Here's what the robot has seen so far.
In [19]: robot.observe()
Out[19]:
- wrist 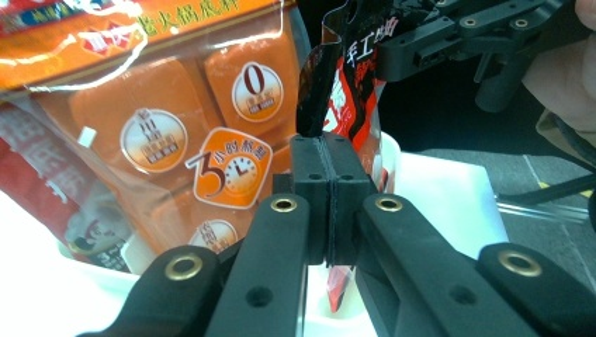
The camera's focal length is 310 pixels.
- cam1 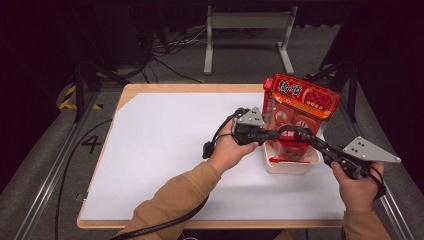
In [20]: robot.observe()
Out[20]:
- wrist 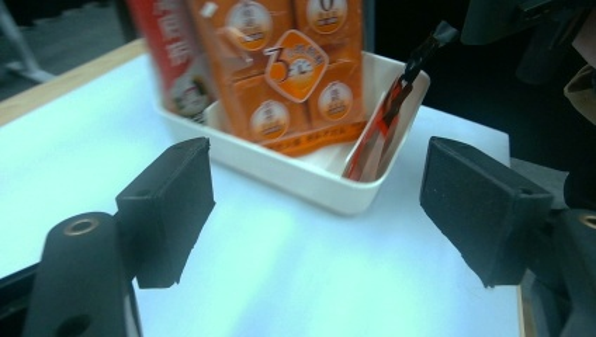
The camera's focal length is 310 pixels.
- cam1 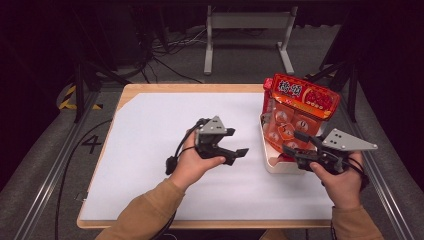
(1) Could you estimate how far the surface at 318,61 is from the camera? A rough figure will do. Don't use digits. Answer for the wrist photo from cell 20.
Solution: Twenty-seven centimetres.
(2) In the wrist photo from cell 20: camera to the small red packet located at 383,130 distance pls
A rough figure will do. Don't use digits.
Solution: Twenty-five centimetres.
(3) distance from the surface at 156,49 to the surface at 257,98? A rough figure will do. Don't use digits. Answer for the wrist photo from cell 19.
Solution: Six centimetres.
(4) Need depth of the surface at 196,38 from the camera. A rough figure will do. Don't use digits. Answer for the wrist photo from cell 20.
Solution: Twenty-five centimetres.
